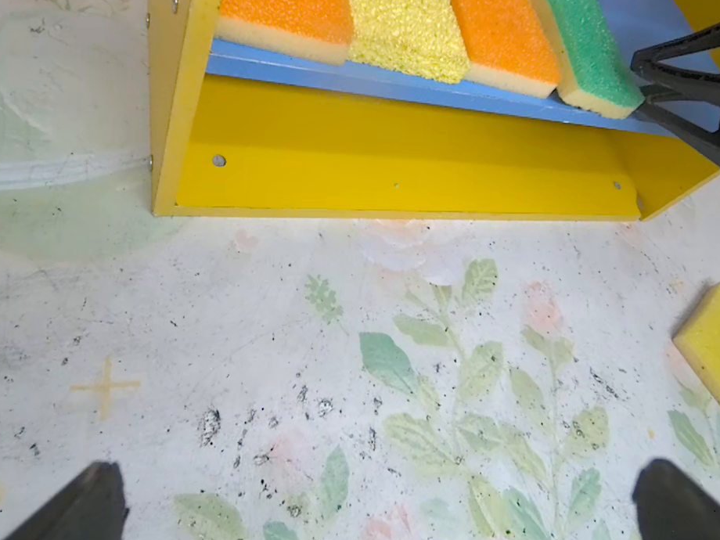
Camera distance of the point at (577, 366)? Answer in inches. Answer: 17.6 in
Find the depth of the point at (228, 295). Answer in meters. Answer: 0.351 m
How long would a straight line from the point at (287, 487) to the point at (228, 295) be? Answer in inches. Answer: 4.5 in
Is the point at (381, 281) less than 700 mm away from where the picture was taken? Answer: yes
